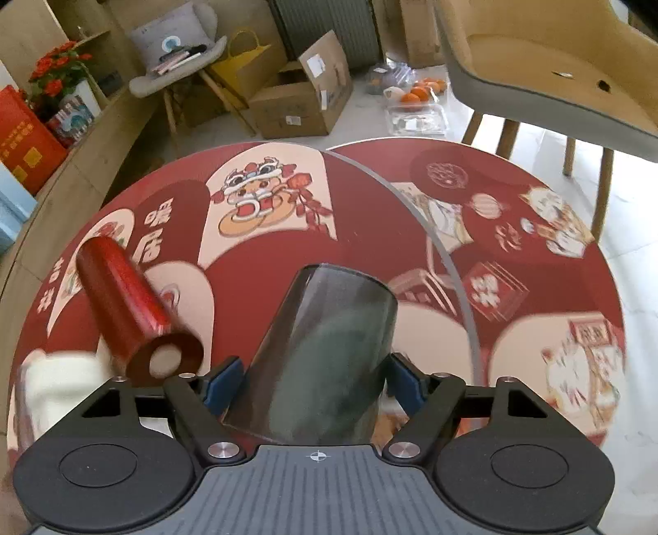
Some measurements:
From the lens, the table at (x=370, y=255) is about 22.5 cm away.
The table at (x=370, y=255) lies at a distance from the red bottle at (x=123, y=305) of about 18.2 cm.
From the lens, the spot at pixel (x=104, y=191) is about 92.9 cm away.
